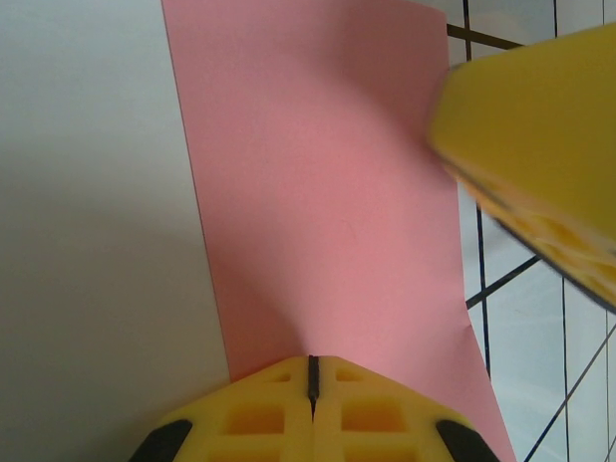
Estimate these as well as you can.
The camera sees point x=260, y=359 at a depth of 8.0 cm.
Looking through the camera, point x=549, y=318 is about 19.7 cm away.
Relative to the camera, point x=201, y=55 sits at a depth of 6.9 cm.
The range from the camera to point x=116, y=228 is 6.0 cm.
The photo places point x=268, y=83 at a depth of 7.8 cm.
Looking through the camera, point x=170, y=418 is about 6.5 cm away.
